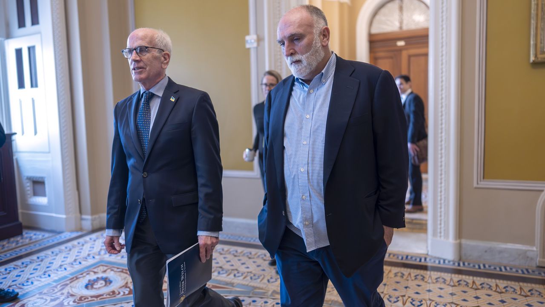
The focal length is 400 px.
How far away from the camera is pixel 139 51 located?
1.75 metres

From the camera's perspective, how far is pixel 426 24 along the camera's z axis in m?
7.33

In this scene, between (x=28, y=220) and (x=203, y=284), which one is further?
(x=28, y=220)

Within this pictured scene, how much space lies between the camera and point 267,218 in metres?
1.61

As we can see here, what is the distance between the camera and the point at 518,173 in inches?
128

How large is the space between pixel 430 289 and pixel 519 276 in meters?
0.78

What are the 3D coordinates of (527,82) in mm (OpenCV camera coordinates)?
(2033, -569, 3174)

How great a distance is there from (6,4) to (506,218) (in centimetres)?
593

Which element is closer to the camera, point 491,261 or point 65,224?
point 491,261

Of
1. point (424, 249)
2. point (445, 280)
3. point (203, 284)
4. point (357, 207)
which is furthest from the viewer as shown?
point (424, 249)

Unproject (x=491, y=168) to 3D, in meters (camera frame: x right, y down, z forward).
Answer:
(1.83, 0.12, 3.31)

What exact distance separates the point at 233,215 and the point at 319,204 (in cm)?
303

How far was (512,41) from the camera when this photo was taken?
320cm

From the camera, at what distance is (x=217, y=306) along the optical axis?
1.95 meters

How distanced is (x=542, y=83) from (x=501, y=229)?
3.99 ft

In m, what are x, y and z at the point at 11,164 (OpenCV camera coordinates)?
(-3.06, 0.13, 4.67)

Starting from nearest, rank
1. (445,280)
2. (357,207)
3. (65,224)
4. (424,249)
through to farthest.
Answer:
1. (357,207)
2. (445,280)
3. (424,249)
4. (65,224)

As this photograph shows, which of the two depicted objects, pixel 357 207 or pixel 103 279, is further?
pixel 103 279

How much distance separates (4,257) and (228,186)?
7.41 ft

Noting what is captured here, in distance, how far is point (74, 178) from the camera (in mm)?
4695

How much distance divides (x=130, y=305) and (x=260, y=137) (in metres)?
1.68

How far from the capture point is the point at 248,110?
428 centimetres

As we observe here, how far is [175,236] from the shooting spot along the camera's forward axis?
175 cm
